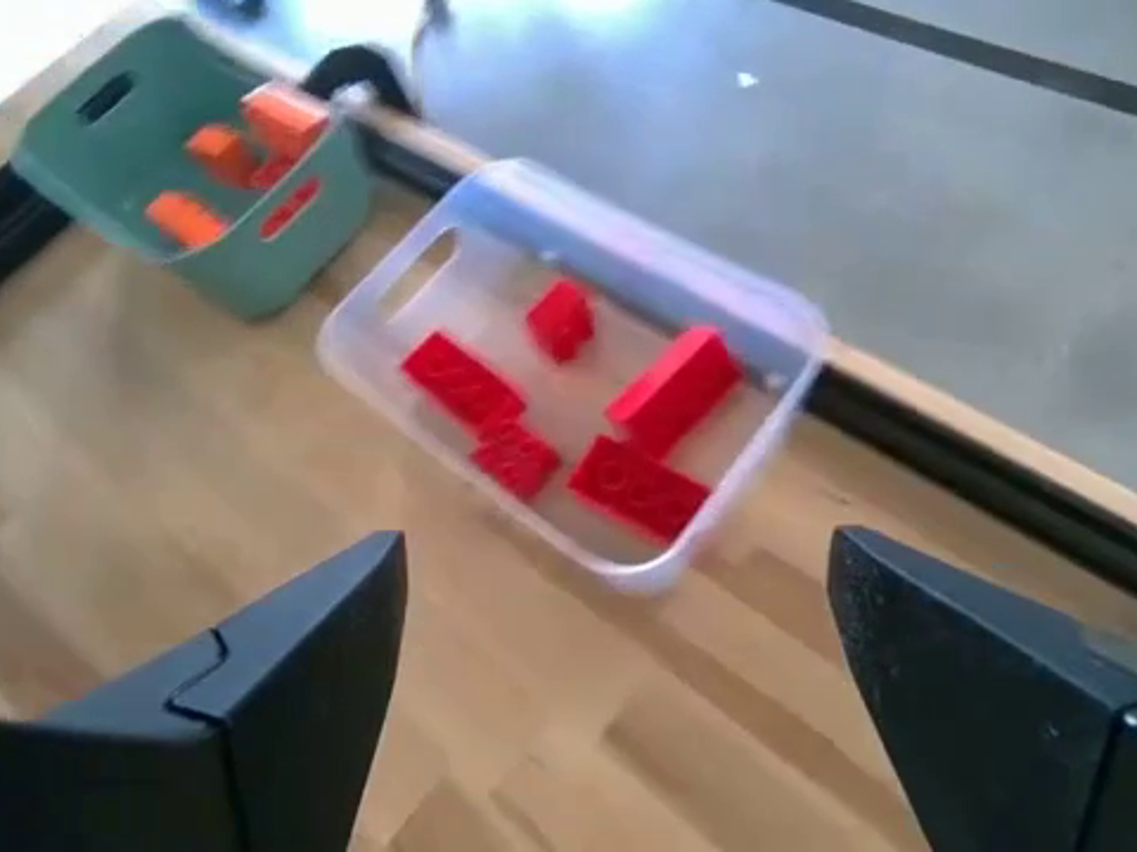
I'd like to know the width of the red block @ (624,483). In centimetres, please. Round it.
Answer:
About 3 cm across.
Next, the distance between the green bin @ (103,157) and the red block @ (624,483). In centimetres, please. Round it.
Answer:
Around 42 cm, point to point.
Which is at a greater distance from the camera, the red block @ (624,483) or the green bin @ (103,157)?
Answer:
The farther one is the green bin.
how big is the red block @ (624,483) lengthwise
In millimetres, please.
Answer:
55 mm.
